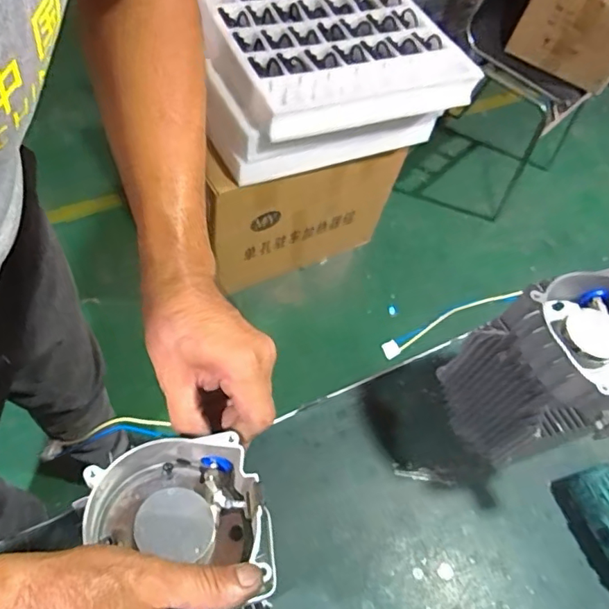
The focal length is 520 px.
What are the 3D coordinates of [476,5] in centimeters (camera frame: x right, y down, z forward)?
(51.3, -90.6, 181.2)

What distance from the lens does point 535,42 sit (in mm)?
1675

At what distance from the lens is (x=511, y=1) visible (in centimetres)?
179.8

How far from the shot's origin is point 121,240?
165.0cm

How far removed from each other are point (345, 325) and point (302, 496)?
106.3cm

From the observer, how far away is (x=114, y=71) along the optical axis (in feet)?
1.22

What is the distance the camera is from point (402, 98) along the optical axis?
1243 millimetres

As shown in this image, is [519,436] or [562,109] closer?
[519,436]

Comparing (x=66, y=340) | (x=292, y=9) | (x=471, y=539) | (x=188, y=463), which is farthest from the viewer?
(x=292, y=9)

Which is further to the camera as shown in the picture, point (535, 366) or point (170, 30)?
point (535, 366)

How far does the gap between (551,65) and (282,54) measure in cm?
85.0

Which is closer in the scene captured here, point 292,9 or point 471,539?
point 471,539

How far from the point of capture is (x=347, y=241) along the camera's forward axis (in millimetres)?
1684

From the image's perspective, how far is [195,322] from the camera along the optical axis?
1.138 ft

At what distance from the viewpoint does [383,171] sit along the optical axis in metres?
1.50

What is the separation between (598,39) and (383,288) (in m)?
0.83

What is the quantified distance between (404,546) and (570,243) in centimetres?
176.4

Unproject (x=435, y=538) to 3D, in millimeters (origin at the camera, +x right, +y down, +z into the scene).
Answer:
(134, 245, 538)

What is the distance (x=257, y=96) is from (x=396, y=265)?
2.797ft

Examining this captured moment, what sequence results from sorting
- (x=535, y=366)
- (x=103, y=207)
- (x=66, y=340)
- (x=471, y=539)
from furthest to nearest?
(x=103, y=207)
(x=66, y=340)
(x=471, y=539)
(x=535, y=366)

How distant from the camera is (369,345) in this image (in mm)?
1548

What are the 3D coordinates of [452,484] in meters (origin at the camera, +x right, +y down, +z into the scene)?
(0.159, 0.200, 0.576)

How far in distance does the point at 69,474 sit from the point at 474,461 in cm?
97.9
